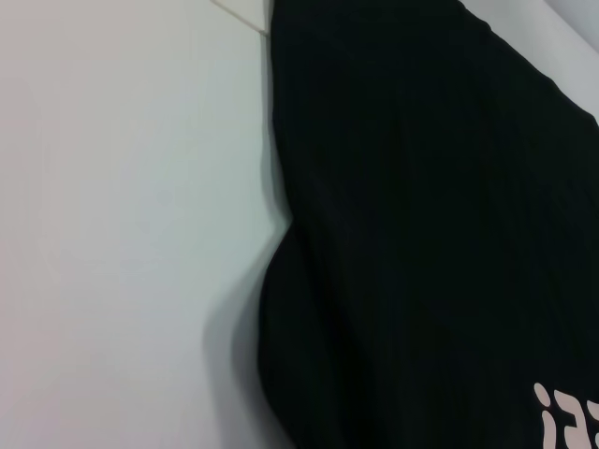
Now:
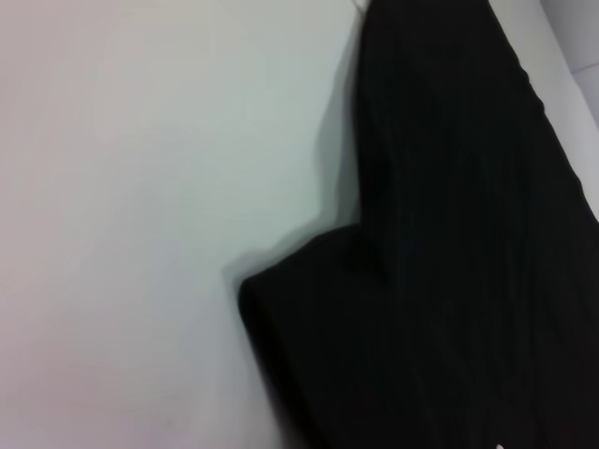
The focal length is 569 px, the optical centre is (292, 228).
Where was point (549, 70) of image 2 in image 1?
out of view
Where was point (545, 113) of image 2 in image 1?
[492, 30]
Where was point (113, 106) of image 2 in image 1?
[49, 253]
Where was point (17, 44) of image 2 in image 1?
out of view
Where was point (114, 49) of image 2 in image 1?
[33, 200]
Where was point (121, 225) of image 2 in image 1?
[92, 358]
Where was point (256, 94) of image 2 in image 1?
[184, 170]
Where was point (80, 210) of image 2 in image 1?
[50, 364]
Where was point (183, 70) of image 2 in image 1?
[105, 185]
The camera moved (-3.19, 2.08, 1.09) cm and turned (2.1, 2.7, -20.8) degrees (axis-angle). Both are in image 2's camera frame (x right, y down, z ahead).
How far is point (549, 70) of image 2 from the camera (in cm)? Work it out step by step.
Match in image 1: out of view, so can't triangulate
Estimated depth ≈ 75.4 cm
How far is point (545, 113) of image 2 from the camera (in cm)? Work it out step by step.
Match in image 1: (492, 30)
Lens distortion: small
Corrected for the turn = (492, 30) rotated by (-2.1, -2.7, 20.8) degrees = (513, 132)
Parallax in x = 513 - 545 = -32 px
Pixels from centre = 513 - 292 = 221 px
Depth = (focal length × move right - pixels from centre × move ahead) / parallax = (569 × (-3.19) - 221 × 1.09) / (-32) = (-1815.11 - 240.89) / (-32) = -2056 / (-32) = 64.2 cm
